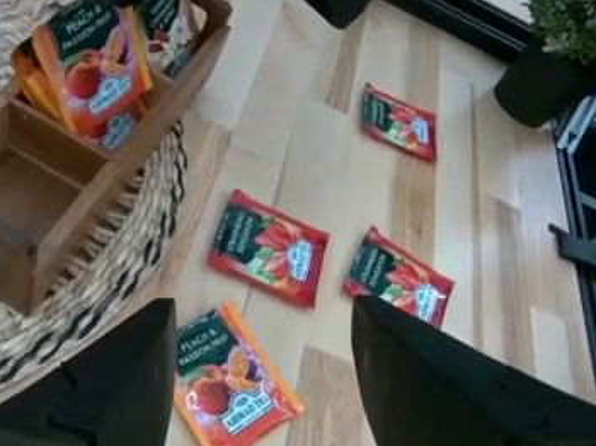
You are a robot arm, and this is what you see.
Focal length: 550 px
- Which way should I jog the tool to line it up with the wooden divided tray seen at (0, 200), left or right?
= left
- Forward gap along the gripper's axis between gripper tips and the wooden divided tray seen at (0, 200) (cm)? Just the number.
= 20.0
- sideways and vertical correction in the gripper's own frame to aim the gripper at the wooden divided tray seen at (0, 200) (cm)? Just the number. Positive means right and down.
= -13.3, 3.5
